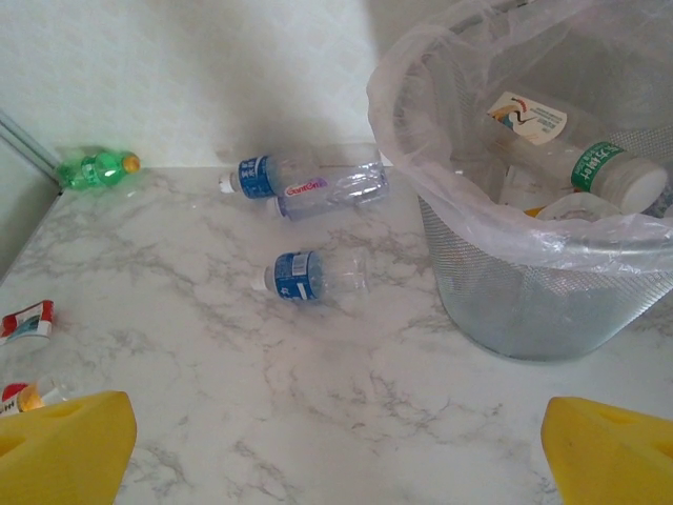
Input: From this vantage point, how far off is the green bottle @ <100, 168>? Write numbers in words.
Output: Seventy-six centimetres.
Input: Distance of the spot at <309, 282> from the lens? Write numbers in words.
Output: Fifty-two centimetres.
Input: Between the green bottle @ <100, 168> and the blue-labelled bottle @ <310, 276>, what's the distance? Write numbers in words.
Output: Fifty-one centimetres.
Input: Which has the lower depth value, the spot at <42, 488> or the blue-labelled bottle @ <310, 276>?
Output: The spot at <42, 488>.
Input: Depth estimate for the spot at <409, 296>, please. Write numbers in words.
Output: Fifty-four centimetres.
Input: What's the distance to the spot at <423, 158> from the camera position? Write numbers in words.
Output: Twenty-seven centimetres.
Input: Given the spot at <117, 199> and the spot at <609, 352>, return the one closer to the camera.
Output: The spot at <609, 352>.
